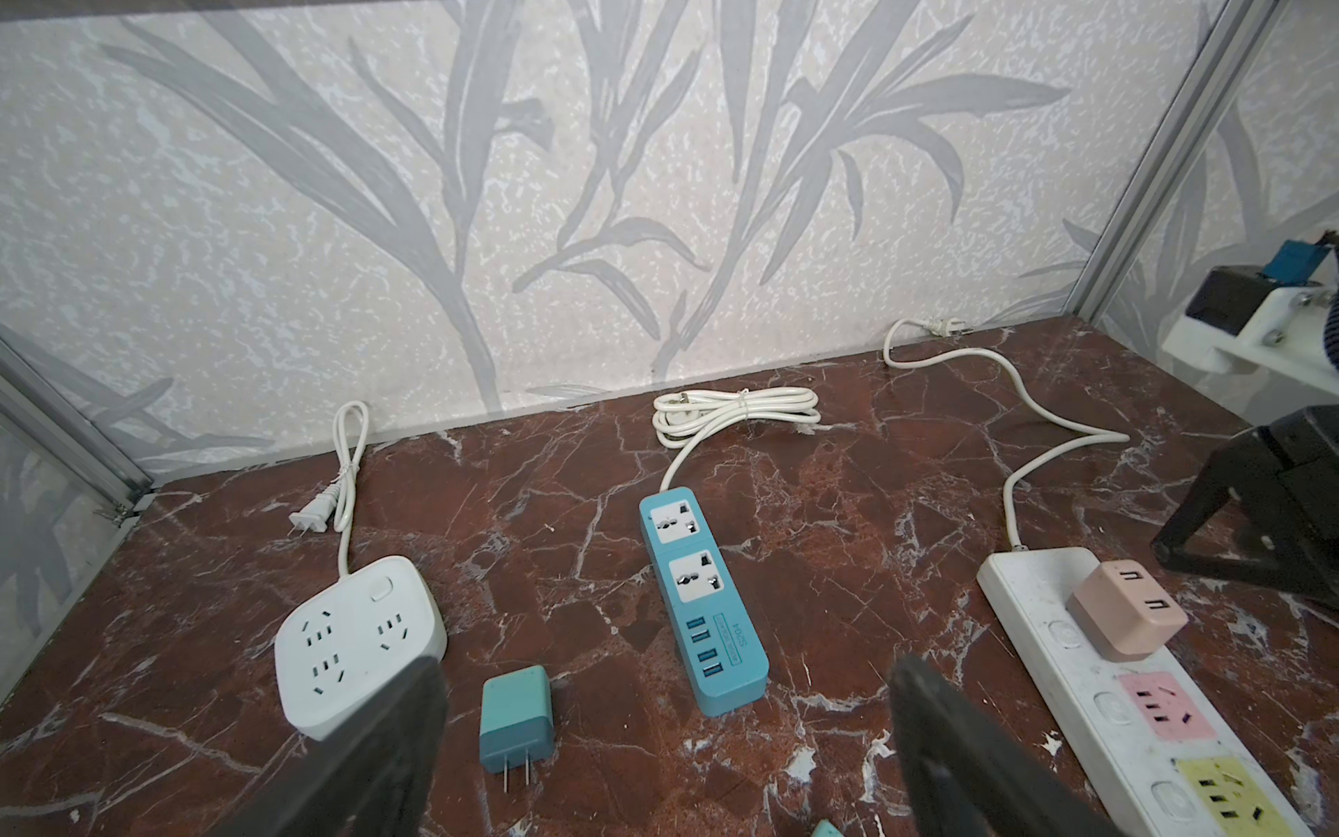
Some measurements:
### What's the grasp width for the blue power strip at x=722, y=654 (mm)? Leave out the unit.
51

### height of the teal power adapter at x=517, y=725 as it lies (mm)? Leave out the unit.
28

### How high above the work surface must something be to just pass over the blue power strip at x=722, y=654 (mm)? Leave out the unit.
31

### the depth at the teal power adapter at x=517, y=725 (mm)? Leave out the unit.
291

